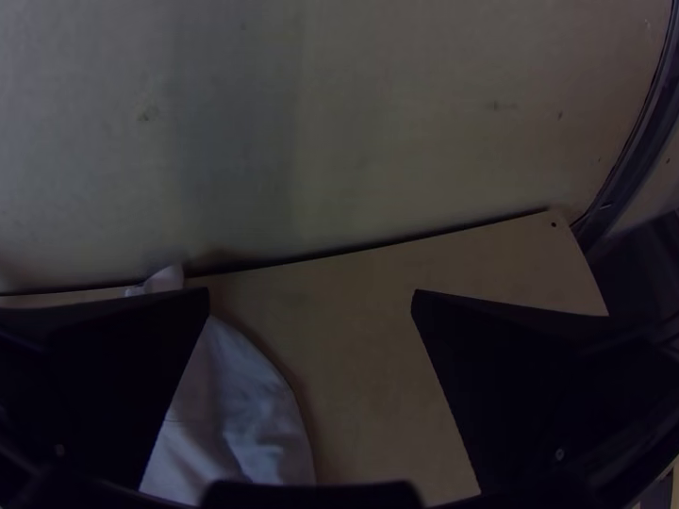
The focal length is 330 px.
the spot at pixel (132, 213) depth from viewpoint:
25.4 cm.
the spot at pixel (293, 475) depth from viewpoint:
22.1 cm.
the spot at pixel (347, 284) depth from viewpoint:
30.7 cm.
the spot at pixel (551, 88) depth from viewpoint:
19.8 cm.
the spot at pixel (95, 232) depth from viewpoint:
26.7 cm.
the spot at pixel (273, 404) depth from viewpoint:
24.9 cm.
